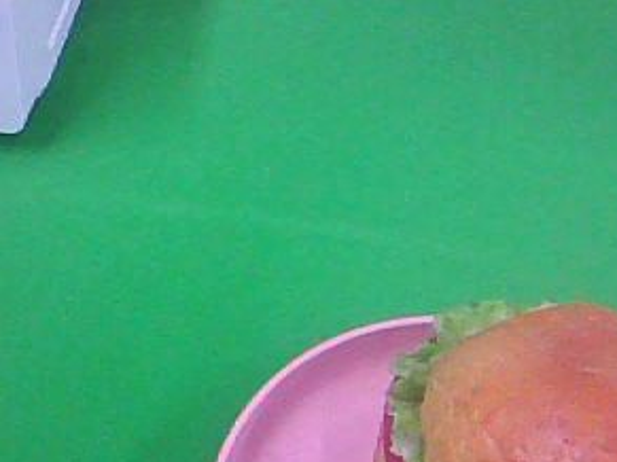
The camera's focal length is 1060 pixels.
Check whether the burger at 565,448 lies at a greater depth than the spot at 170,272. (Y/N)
N.
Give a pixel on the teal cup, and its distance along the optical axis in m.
I'd need a view that shows the teal cup, and this one doesn't.
